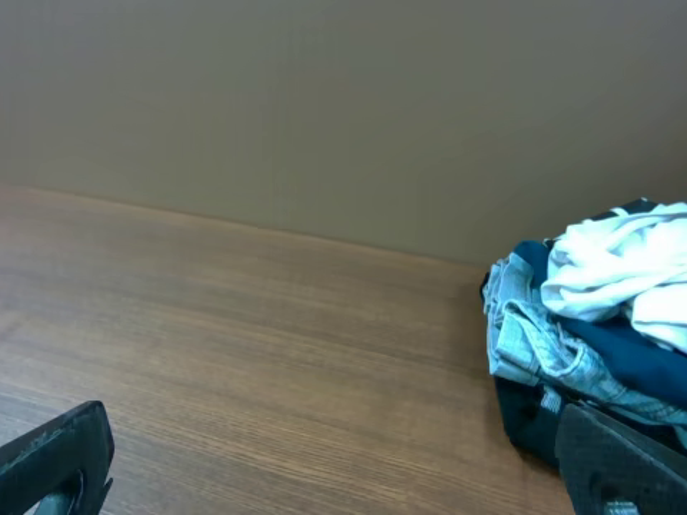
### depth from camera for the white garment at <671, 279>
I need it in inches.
Roughly 13 in.

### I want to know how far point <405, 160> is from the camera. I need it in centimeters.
Roughly 58 cm.

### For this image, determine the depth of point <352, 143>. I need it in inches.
Roughly 23 in.

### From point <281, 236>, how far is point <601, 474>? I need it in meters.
Roughly 0.58 m.

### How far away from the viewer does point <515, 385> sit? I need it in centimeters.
Roughly 37 cm.

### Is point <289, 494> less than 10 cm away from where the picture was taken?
No.

